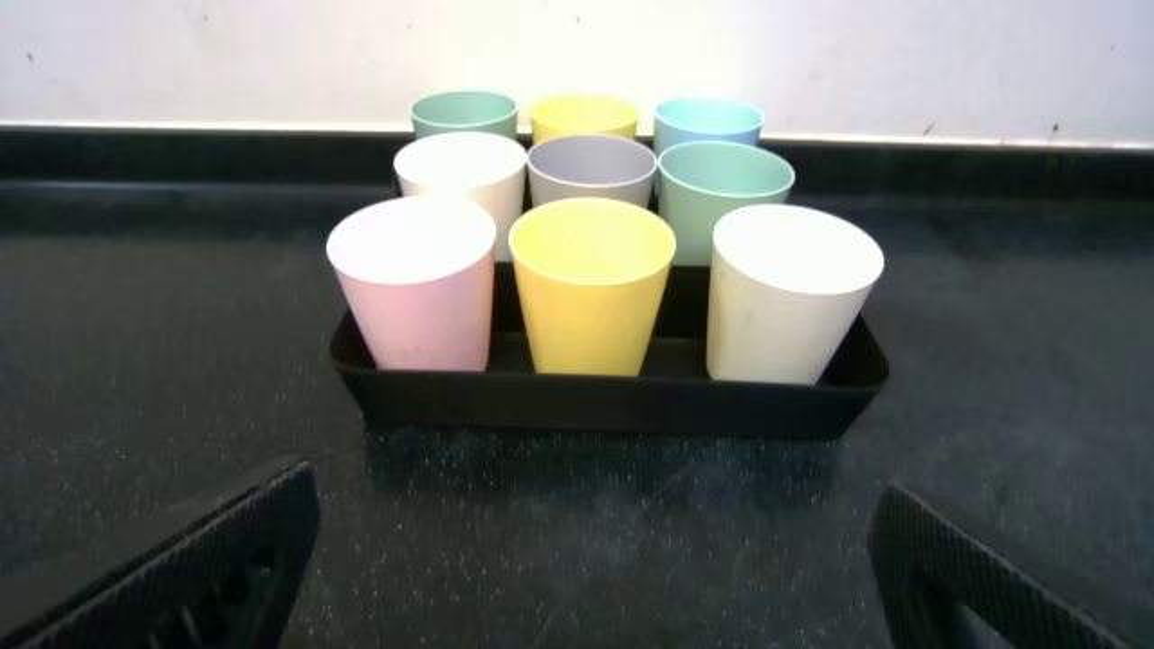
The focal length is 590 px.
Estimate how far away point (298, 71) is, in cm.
44.5
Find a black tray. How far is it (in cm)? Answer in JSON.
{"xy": [671, 402], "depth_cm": 26.7}
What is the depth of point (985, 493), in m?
0.259
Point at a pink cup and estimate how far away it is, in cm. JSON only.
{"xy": [410, 246], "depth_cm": 28.1}
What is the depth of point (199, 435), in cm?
28.4
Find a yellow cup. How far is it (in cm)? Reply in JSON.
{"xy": [590, 244], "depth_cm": 30.1}
